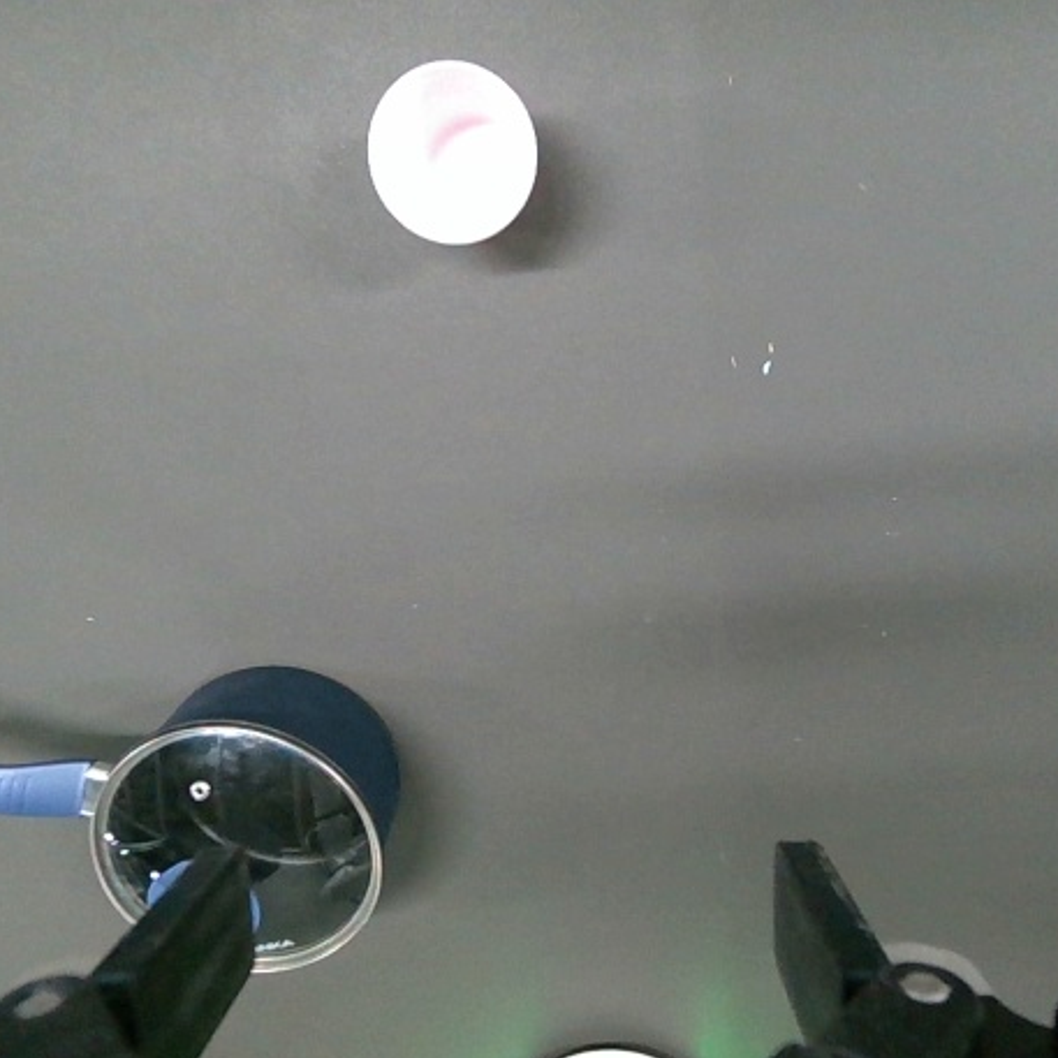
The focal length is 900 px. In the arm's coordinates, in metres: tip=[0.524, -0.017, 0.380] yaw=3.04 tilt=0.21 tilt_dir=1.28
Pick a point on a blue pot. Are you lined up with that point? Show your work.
Blue pot: at (262, 783)
Spot straight below the gripper: (579, 479)
Error right in the image: about -0.188 m
Error up in the image: about -0.168 m
Image right, in the arm's axes = (cos(yaw), sin(yaw)) = (cos(3.04), sin(3.04)) = (-0.995, 0.101)
Image up, in the arm's axes = (-sin(yaw), cos(yaw)) = (-0.101, -0.995)
Move = error right * image right + error up * image up = -0.188 * (-0.995, 0.101) + (-0.168) * (-0.101, -0.995) = (0.204, 0.148) m
Goal = tip + move = (0.524, -0.017) + (0.204, 0.148) = (0.728, 0.131) m
Distance to move = sqrt(0.204^2 + 0.148^2) = 0.252 m
Lined up (within 0.02 m)? 0.252 >= 0.02, so no
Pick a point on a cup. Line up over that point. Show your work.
Cup: at (450, 153)
Spot straight below the gripper: (579, 479)
Error right in the image: about -0.064 m
Error up in the image: about 0.178 m
Image right, in the arm's axes = (cos(yaw), sin(yaw)) = (cos(3.04), sin(3.04)) = (-0.995, 0.101)
Image up, in the arm's axes = (-sin(yaw), cos(yaw)) = (-0.101, -0.995)
Move = error right * image right + error up * image up = -0.064 * (-0.995, 0.101) + 0.178 * (-0.101, -0.995) = (0.046, -0.184) m
Goal = tip + move = (0.524, -0.017) + (0.046, -0.184) = (0.570, -0.201) m
Distance to move = sqrt(0.046^2 + (-0.184)^2) = 0.190 m
Lined up before moving (within 0.02 m)? 0.190 >= 0.02, so no
